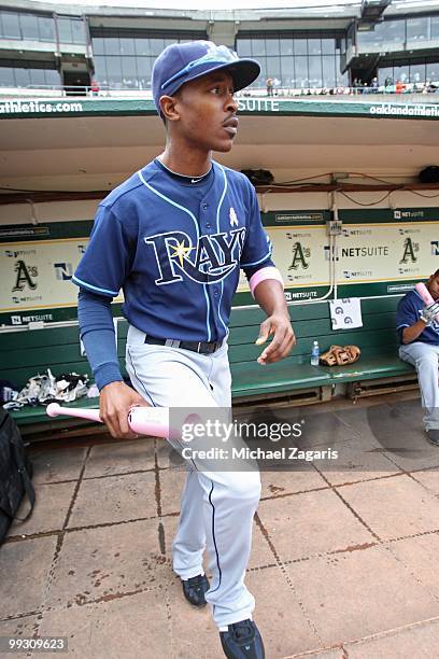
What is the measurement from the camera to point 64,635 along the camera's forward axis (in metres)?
1.74

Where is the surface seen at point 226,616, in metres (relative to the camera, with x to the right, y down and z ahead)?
(0.02, 1.00, 1.42)

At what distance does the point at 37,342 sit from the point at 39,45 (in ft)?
111

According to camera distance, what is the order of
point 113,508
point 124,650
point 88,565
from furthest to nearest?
1. point 113,508
2. point 88,565
3. point 124,650

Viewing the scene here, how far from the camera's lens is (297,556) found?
2.12 m

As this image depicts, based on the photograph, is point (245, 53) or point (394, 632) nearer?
point (394, 632)

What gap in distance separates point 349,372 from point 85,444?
8.21 feet

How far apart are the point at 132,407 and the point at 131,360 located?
1.04 ft

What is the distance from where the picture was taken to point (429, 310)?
3539 millimetres

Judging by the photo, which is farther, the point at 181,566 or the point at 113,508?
the point at 113,508

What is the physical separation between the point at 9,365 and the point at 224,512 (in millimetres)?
3108

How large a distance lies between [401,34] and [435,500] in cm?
3848

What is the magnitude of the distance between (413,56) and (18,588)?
39.6 metres

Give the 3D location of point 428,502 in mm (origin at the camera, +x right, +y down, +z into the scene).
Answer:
(1306, 1078, 2549)

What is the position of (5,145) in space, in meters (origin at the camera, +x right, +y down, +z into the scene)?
(-1.59, -1.37, 3.04)

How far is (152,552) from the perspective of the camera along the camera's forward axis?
2225 mm

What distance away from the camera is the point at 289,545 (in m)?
2.21

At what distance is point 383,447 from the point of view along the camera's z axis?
10.8ft

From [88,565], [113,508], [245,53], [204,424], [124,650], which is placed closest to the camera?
[204,424]

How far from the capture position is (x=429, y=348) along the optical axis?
3604mm

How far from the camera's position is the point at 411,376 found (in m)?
4.43

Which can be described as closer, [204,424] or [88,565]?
[204,424]

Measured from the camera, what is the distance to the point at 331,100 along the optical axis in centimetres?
272
